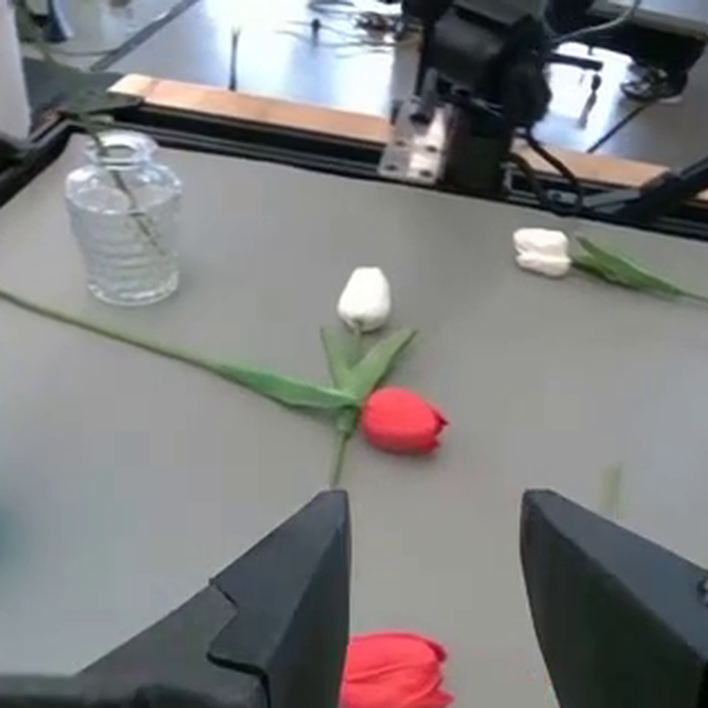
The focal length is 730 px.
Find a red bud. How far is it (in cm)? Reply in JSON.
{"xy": [402, 424], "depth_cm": 39.8}
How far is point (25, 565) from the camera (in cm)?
33.7
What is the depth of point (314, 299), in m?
0.51
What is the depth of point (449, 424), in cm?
43.3
